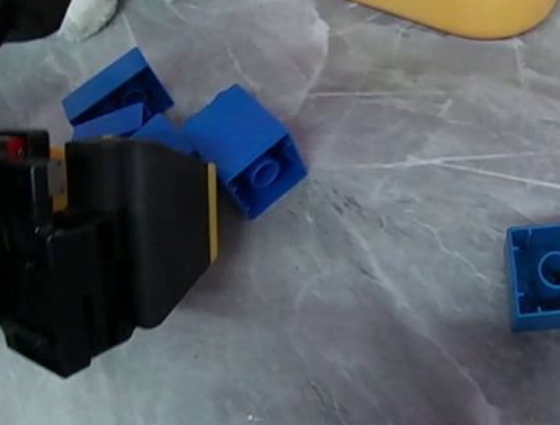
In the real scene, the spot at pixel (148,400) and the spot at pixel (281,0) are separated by 21.7 cm, point to point.
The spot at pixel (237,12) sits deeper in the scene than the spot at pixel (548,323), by 13.1 cm.
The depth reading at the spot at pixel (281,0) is 29.2 cm.
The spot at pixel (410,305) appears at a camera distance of 19.5 cm.
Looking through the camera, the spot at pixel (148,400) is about 20.6 cm away.
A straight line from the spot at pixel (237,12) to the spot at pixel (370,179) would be 13.8 cm long.
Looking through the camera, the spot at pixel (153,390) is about 20.8 cm away.
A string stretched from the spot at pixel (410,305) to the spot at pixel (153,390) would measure 10.5 cm.
